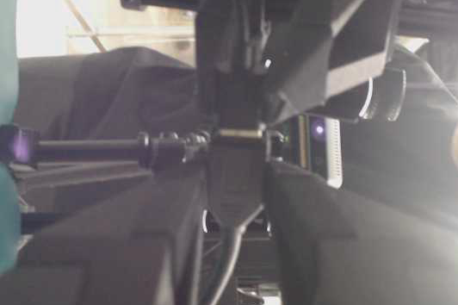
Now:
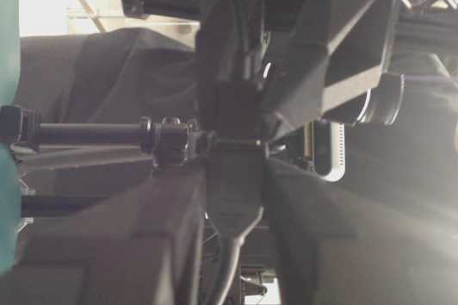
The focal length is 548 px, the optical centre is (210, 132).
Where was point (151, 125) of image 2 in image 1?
[149, 140]
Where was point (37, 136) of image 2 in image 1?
[36, 154]
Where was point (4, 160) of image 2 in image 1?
[3, 179]
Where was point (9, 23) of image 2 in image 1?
[6, 43]
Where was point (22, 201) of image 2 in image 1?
[22, 218]
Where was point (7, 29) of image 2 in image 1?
[4, 49]
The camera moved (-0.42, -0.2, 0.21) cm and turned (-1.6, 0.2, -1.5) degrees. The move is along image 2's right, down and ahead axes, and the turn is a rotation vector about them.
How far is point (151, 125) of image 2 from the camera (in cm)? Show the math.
In image 1: (149, 140)
Lens distortion: small
Corrected for the turn = (149, 140) rotated by (1.6, -0.2, 1.5) degrees = (147, 123)
Disparity in x = 147 - 151 = -4 px, too small to triangulate
Depth ≈ 58.9 cm
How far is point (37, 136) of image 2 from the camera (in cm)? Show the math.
In image 1: (36, 154)
Lens distortion: small
Corrected for the turn = (36, 154) rotated by (1.6, -0.2, 1.5) degrees = (34, 134)
Disparity in x = 34 - 37 = -3 px, too small to triangulate
Depth ≈ 57.3 cm
